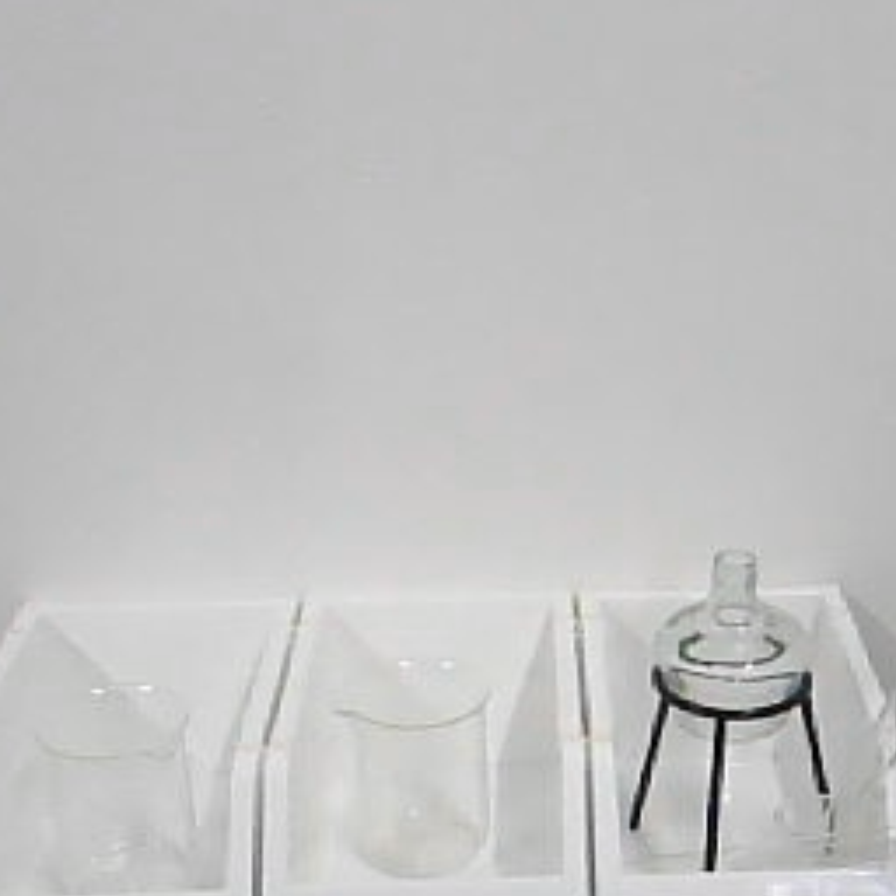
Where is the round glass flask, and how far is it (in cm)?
(736, 670), 89.9 cm
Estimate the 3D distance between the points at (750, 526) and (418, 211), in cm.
25.7
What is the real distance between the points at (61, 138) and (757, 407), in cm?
39.4
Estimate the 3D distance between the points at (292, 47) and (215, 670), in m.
0.345
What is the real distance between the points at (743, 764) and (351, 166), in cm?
40.7
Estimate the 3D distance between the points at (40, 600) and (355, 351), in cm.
23.4
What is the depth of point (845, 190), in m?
0.915
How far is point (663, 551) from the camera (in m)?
0.999
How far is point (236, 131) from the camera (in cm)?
88.6
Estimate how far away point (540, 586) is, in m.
1.001
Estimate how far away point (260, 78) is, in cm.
87.9
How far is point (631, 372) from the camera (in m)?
0.953
